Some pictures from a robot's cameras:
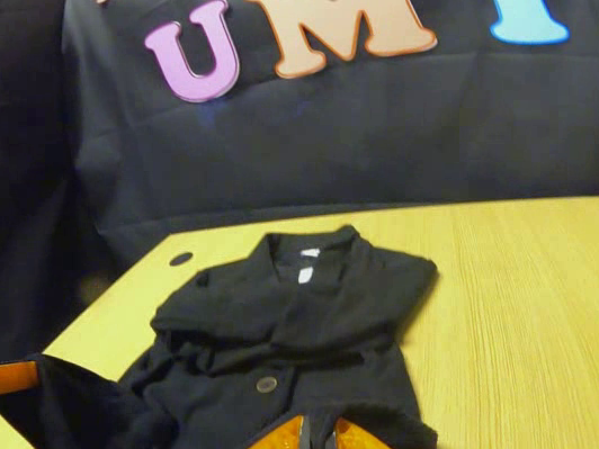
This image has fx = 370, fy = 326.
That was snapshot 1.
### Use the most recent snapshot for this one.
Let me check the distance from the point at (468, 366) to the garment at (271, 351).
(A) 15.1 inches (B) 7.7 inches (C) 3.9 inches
(B)

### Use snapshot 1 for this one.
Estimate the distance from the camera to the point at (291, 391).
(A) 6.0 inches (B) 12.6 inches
(B)

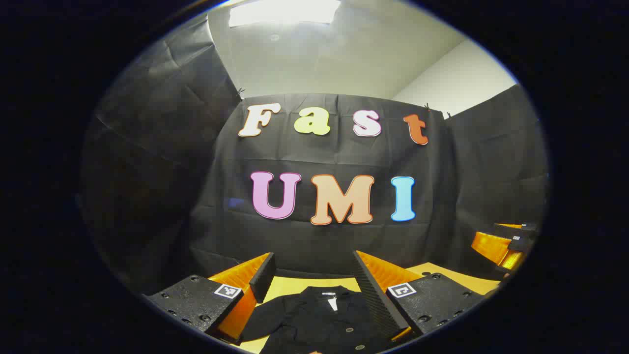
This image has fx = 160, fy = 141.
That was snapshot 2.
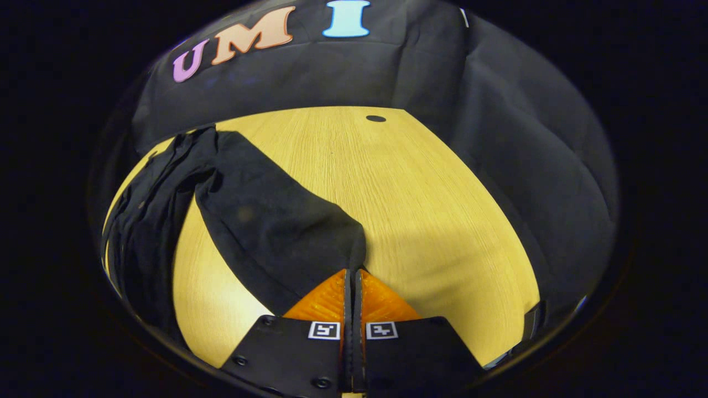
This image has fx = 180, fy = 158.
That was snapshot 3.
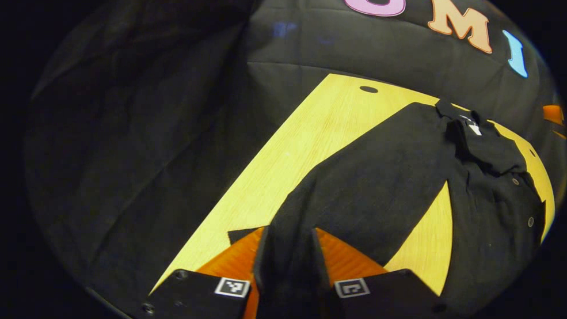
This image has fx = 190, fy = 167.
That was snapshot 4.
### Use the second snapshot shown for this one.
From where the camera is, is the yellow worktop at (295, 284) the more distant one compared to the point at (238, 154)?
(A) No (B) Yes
(A)

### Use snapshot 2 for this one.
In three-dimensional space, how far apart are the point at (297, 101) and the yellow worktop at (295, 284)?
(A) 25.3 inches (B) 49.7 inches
(B)

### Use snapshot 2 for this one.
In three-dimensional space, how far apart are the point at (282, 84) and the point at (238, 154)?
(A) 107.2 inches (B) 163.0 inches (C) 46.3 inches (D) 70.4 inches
(D)

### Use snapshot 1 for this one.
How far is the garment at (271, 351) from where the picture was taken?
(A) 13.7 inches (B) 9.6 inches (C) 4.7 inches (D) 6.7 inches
(A)

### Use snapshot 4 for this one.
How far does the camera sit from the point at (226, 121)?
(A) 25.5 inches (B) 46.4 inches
(A)

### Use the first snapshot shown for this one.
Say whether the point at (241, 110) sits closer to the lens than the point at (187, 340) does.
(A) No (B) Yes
(A)

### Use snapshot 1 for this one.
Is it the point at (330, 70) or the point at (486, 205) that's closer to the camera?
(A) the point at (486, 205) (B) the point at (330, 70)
(A)

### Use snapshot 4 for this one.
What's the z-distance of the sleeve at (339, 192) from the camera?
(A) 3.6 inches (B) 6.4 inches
(B)

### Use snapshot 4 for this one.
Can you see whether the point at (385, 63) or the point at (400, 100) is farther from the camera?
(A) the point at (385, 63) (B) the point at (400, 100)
(A)

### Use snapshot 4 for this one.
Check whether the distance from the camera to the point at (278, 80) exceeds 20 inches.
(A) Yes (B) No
(A)

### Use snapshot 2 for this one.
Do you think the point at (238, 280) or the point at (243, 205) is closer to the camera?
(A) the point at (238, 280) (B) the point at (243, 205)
(A)

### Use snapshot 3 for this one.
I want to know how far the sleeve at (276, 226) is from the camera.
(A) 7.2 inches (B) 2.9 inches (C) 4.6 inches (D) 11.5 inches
(A)

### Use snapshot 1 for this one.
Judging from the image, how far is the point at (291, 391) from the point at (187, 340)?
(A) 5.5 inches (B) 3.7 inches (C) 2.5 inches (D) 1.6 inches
(A)

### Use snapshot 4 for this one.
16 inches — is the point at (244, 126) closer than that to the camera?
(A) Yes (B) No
(B)

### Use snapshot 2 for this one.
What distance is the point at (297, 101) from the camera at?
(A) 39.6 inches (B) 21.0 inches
(A)

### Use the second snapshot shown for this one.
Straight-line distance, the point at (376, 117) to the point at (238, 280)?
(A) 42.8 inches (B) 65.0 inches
(A)

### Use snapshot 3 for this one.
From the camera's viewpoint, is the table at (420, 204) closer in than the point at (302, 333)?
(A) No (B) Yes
(A)

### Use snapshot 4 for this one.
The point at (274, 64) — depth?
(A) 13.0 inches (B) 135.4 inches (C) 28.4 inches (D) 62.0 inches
(C)

